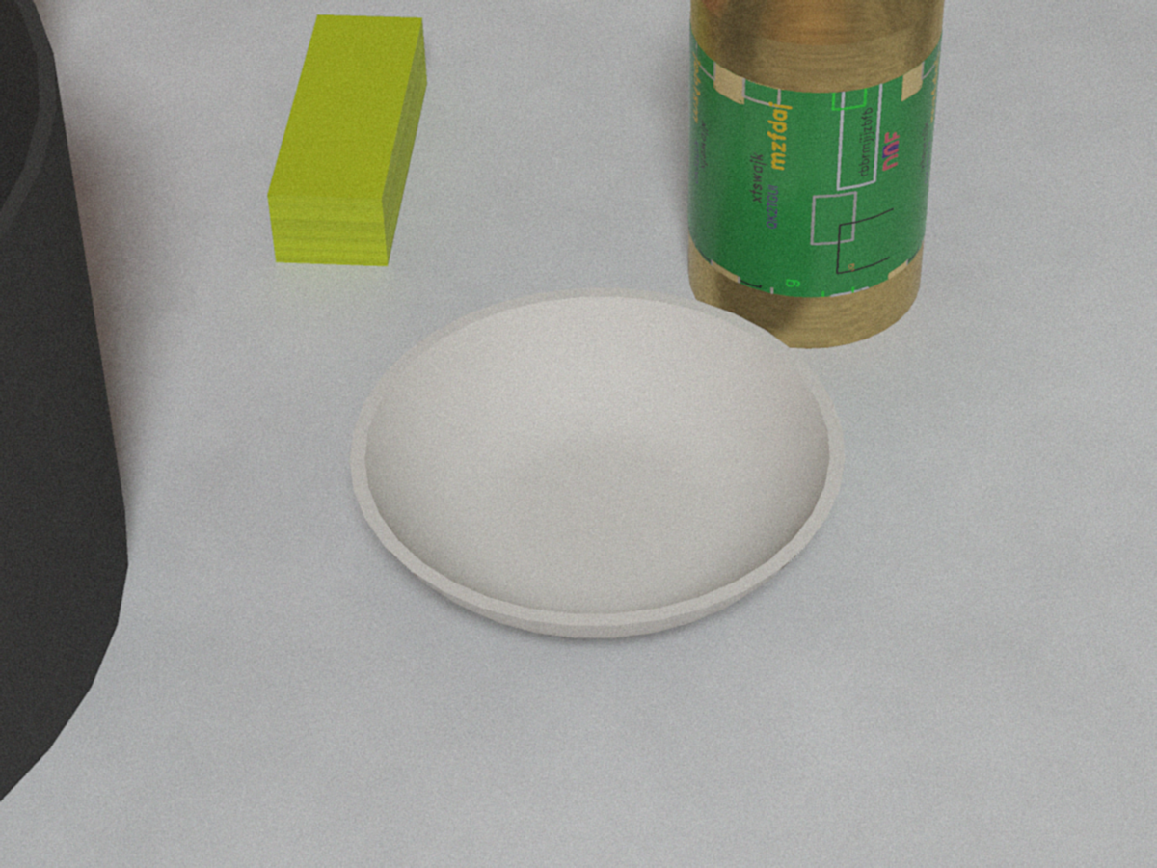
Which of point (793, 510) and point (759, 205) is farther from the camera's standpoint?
point (759, 205)

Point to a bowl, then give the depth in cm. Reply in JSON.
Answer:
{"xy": [597, 460], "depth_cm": 55.9}

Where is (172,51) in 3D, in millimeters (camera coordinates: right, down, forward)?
(-105, -99, 681)

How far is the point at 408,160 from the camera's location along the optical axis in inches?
25.21

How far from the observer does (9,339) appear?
1.480 ft

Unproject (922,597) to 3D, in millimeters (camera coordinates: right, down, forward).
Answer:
(70, 33, 533)

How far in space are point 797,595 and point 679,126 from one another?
0.162 meters

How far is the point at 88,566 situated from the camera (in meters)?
0.508

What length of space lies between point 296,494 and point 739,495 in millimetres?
94

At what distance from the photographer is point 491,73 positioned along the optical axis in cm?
67.1

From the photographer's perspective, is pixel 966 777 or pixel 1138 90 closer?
pixel 966 777

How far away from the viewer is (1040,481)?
21.92 inches

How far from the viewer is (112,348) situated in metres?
0.595

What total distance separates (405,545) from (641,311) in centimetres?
8.3

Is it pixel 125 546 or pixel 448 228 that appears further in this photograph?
pixel 448 228

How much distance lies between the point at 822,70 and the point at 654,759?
14.5 centimetres

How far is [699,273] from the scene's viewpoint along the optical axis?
1.956 feet

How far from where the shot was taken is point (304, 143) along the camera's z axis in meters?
0.617
